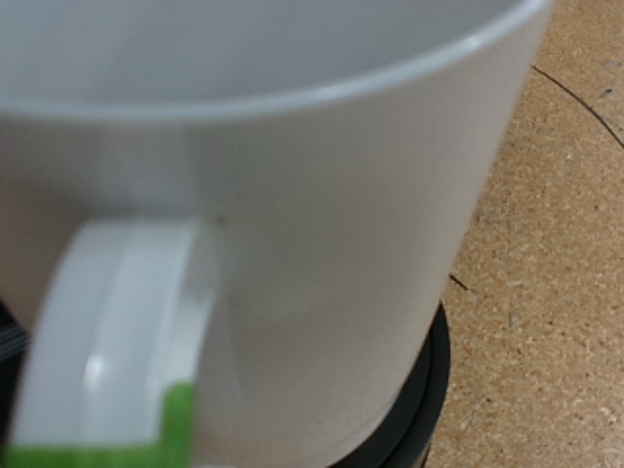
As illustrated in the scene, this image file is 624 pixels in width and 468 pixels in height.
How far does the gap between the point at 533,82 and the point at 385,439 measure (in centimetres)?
22.8

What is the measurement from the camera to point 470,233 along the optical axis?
0.744 ft

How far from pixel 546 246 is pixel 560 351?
0.05 m

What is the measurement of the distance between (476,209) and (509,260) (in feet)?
0.09

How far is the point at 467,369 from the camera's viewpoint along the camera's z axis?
18.5 centimetres

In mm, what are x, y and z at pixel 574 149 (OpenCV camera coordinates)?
(112, -37, 267)

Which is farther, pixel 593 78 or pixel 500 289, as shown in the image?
pixel 593 78

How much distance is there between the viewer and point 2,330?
152 millimetres

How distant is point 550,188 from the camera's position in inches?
9.75

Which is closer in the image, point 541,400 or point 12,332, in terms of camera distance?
point 12,332

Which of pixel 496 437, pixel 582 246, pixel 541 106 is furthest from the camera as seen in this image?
pixel 541 106

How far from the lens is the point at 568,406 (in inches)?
7.00

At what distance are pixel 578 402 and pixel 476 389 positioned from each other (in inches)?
1.18

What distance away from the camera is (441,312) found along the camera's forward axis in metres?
0.16

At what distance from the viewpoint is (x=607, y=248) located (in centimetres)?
22.5

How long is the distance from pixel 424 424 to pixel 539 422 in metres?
0.05

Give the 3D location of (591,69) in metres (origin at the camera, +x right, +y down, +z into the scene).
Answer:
(0.143, -0.087, 0.318)

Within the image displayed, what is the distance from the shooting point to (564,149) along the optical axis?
0.876ft

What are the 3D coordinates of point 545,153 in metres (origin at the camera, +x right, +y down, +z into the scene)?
(0.098, -0.035, 0.265)

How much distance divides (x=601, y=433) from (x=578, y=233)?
0.08 meters

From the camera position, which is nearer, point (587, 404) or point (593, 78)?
point (587, 404)

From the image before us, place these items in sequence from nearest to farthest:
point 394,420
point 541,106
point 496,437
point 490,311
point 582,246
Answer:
point 394,420, point 496,437, point 490,311, point 582,246, point 541,106

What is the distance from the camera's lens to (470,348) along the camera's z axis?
7.49 inches
